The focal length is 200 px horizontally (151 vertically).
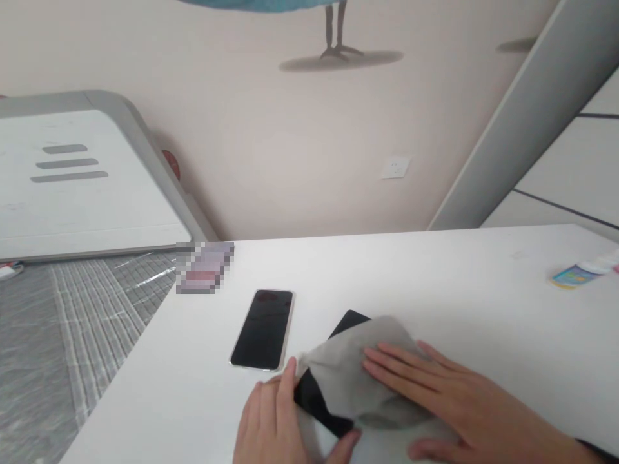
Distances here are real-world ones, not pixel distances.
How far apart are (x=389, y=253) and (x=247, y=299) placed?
0.318m

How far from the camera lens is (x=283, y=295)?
35.7cm

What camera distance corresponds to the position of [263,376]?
0.839 feet

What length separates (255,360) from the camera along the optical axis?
26.7 centimetres

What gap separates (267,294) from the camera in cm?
36.0

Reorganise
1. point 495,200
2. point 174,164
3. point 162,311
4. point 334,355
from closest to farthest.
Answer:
point 334,355 < point 162,311 < point 174,164 < point 495,200

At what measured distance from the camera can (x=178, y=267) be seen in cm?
40.7

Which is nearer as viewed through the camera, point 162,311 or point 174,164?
point 162,311

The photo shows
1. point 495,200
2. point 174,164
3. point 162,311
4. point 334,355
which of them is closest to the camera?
point 334,355

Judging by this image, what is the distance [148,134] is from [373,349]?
2.427 ft

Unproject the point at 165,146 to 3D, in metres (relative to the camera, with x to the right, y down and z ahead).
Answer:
(-0.456, -0.358, 0.622)

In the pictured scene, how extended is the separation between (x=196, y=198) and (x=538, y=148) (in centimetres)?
106.0

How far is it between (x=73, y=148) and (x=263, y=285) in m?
0.620

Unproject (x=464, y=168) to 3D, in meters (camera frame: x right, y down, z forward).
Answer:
(0.550, -0.302, 0.784)

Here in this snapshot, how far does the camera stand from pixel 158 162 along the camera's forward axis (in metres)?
0.519

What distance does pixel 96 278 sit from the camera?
2.137 feet

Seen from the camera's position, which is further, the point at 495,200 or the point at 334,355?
the point at 495,200

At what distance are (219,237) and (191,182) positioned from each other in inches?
12.39

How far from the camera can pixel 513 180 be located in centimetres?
68.4

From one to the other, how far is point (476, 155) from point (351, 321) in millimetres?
828

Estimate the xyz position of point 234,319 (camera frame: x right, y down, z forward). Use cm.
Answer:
(-12.2, 18.8, 31.8)

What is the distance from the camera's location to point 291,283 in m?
0.406
